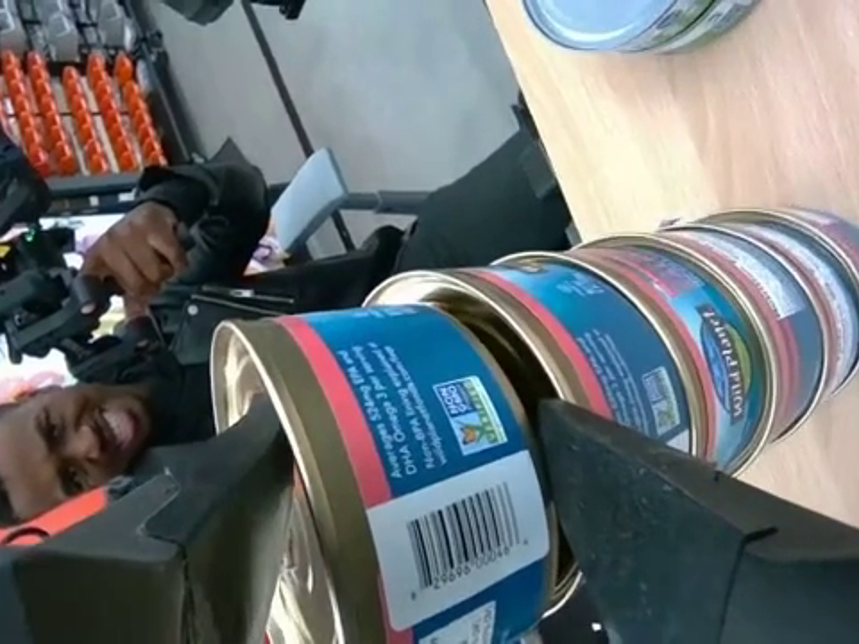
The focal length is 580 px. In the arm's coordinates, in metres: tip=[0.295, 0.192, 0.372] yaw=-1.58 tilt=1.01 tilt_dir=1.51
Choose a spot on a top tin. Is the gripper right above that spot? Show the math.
Top tin: pixel (383, 467)
Where the gripper would land: (850, 293)
Offset right in the image ~ 0.013 m (measured in the arm's xy plane; from this camera angle, the point appears left of the landing spot)
Offset up in the image ~ 0.004 m
Image right, in the arm's axes = (cos(yaw), sin(yaw)) = (cos(-1.58), sin(-1.58)) = (-0.009, -1.000)
Image up, in the arm's axes = (-sin(yaw), cos(yaw)) = (1.000, -0.009)
Move = offset right * image right + offset up * image up = 0.013 * (-0.009, -1.000) + 0.004 * (1.000, -0.009) = (0.004, -0.013) m
Target = tip + move = (0.295, 0.192) + (0.004, -0.013) = (0.299, 0.179) m
Length of the move = sqrt(0.004**2 + (-0.013)**2) = 0.014 m
Lined up (within 0.02 m)? 0.014 < 0.02, so yes
